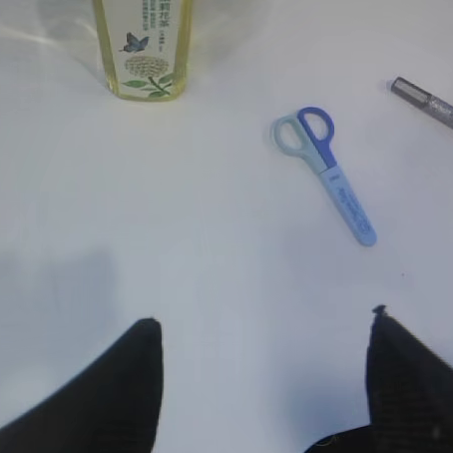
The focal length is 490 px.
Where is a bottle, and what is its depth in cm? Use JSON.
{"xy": [144, 34], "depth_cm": 29.7}
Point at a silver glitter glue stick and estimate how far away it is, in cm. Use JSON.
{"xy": [423, 100], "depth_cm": 41.9}
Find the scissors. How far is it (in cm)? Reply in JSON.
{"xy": [314, 150], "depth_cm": 38.9}
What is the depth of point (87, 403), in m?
0.081
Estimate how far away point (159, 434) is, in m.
0.319
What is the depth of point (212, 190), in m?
0.370
